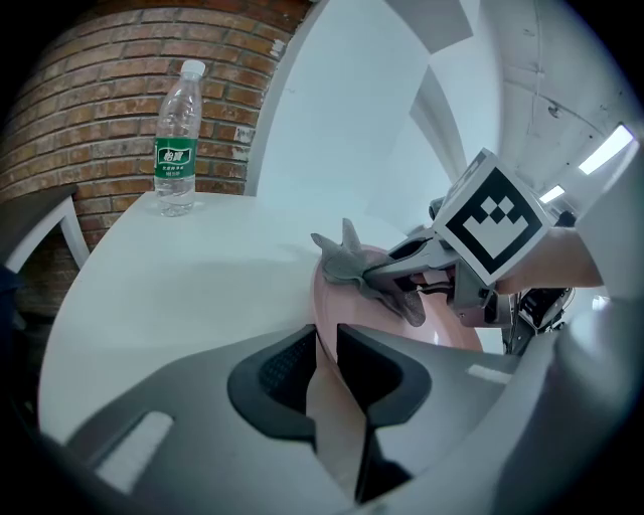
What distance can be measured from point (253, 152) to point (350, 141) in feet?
0.956

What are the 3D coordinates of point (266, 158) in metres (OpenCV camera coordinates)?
(-0.133, -0.221, 0.304)

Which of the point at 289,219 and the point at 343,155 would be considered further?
the point at 343,155

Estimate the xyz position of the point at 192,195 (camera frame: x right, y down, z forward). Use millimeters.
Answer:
(-215, -96, 194)

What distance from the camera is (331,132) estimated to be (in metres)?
0.331

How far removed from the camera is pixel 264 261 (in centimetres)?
18.6

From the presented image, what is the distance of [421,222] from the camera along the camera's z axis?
1.388 m

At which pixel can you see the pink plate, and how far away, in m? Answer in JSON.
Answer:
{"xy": [336, 301], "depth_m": 0.162}

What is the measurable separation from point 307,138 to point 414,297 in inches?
15.70

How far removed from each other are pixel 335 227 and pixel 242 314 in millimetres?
289

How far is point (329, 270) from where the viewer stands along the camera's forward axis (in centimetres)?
18.3

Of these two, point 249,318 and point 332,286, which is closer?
point 249,318

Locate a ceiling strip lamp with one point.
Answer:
(607, 150)

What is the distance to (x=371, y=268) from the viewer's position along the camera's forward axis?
0.196 m

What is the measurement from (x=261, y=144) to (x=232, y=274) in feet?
1.145

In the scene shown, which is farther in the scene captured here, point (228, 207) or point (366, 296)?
point (228, 207)

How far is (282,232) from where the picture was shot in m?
0.257

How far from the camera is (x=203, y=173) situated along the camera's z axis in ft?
1.219

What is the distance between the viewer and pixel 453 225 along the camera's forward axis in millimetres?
79
